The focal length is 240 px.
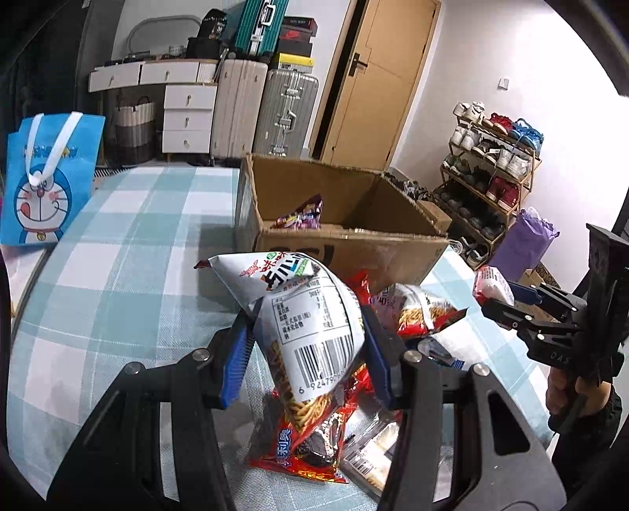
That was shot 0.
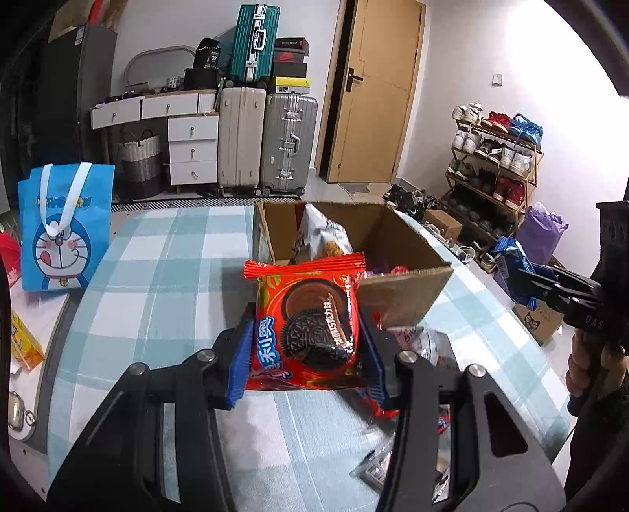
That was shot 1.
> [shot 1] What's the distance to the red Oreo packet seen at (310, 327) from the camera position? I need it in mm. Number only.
101
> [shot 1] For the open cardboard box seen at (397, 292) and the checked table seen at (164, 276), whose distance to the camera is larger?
checked table
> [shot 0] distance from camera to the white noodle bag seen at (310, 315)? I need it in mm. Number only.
91
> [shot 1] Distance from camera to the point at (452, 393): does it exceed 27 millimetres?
yes
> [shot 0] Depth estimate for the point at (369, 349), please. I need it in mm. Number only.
89
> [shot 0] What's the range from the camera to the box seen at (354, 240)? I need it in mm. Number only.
192
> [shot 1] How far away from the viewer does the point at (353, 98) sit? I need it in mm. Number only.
1897
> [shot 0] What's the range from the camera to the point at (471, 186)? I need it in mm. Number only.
1400
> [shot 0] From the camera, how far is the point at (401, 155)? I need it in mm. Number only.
2542
